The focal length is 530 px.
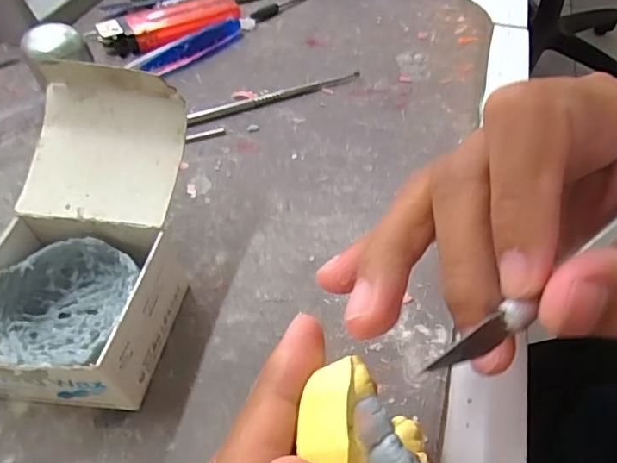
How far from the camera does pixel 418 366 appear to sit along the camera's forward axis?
0.195 meters

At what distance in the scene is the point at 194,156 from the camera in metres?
0.271

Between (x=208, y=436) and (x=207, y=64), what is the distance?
8.27 inches

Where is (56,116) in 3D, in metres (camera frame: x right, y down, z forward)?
(-0.092, -0.042, 0.217)

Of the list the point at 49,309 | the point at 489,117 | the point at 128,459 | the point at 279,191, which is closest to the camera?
the point at 489,117

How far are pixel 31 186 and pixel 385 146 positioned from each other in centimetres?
15.2

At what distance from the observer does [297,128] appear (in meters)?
0.280

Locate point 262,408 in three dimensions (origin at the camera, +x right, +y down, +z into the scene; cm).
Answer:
(-0.9, 3.9, 11.9)

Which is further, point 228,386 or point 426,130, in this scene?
point 426,130

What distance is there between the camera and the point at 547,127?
0.371 feet

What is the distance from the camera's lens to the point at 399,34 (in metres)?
0.328

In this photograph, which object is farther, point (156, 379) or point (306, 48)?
point (306, 48)

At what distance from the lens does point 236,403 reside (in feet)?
0.632

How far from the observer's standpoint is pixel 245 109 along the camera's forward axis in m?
0.290

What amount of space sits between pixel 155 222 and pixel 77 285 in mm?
45

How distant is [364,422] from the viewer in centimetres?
11.7

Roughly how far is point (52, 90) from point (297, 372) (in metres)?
0.154

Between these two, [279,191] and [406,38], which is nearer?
[279,191]

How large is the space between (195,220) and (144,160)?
0.044m

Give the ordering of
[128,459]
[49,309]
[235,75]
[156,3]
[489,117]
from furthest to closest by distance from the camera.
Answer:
[156,3] > [235,75] > [49,309] > [128,459] > [489,117]

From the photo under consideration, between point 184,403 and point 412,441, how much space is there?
0.271 ft

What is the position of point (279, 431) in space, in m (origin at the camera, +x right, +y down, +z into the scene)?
(-0.006, 0.044, 0.118)

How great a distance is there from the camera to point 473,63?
30.5 cm
